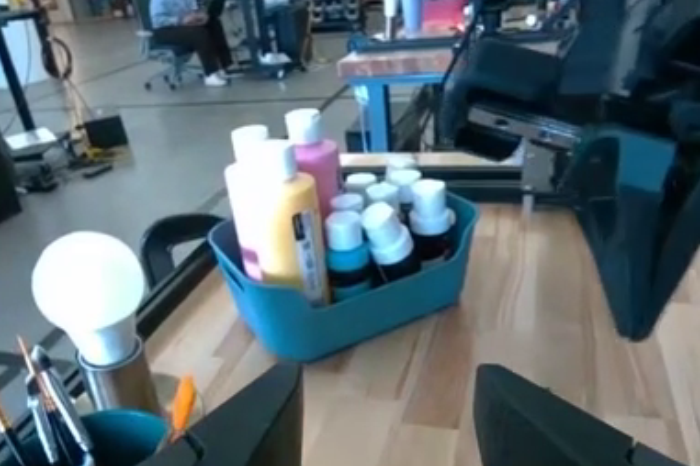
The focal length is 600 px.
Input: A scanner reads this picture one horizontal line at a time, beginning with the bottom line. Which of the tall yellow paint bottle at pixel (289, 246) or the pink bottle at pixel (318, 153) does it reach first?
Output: The tall yellow paint bottle.
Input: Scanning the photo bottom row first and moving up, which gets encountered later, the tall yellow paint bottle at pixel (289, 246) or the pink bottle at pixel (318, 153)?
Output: The pink bottle.
